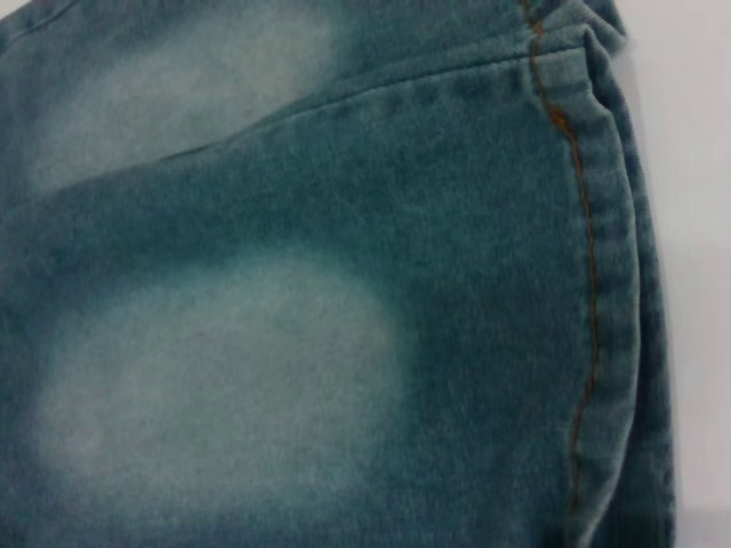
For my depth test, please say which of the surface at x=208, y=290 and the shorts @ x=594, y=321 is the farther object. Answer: surface at x=208, y=290
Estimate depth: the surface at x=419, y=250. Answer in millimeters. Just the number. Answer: 240
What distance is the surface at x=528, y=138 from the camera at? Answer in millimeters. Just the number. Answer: 233
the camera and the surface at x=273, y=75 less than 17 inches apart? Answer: yes
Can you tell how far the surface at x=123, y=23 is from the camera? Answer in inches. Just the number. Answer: 13.8
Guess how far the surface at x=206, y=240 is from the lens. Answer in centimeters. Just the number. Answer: 28.0
